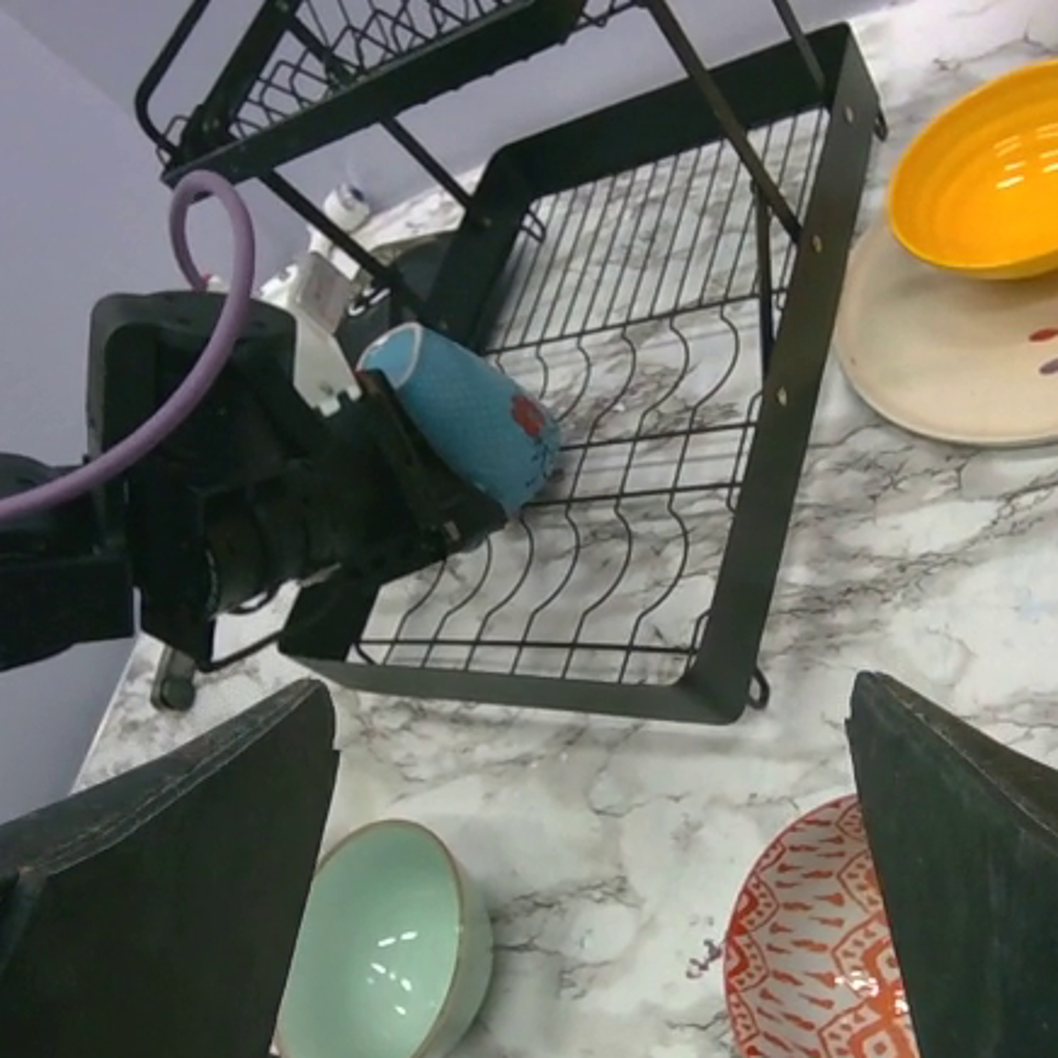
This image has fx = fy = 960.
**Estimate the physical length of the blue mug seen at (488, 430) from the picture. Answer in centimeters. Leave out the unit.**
11.7

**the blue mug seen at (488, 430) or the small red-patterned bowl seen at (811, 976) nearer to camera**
small red-patterned bowl

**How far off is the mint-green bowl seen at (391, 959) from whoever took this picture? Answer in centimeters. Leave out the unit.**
47.0

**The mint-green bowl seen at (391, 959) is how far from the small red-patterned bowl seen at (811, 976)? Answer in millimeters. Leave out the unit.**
221

